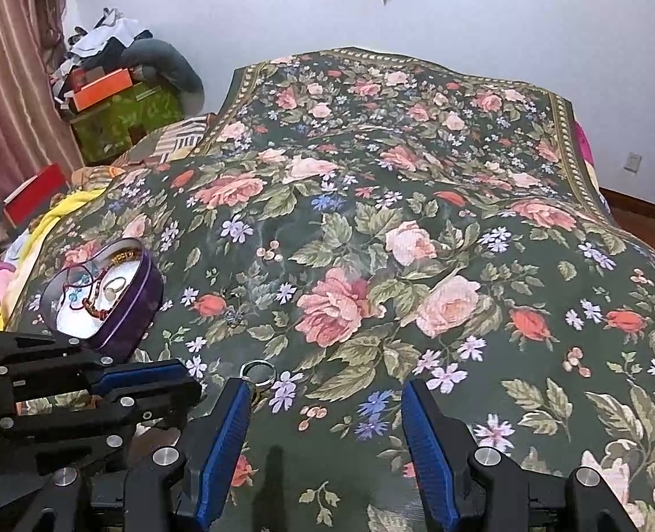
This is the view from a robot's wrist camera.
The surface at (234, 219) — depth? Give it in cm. 26.5cm
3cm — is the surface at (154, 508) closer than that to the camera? no
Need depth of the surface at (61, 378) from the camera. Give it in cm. 13.6cm
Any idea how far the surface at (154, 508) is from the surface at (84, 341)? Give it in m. 0.168m
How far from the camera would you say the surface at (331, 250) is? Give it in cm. 24.1cm
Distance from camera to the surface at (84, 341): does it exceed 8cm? yes
